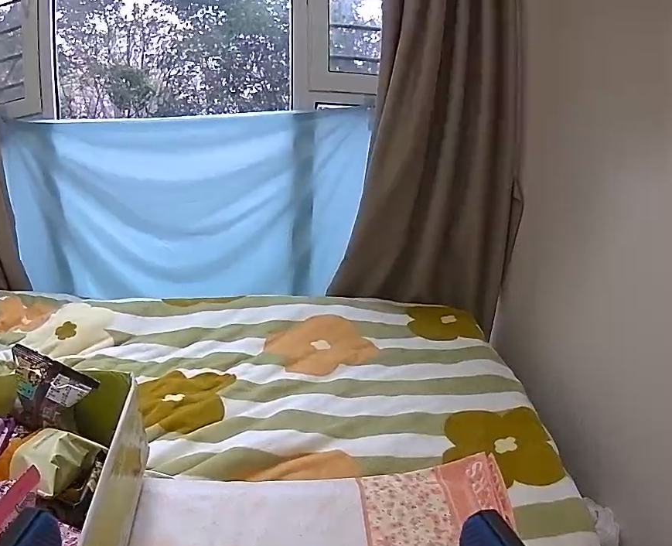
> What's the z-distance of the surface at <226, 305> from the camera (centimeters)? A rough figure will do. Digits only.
137
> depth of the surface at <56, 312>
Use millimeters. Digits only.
1235
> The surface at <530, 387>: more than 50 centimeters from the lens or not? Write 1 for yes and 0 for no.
1
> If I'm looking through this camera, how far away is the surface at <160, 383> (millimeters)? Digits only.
1013
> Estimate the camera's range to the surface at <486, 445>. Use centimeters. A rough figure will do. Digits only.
88
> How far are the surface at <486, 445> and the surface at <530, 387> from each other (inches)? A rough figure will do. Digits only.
19
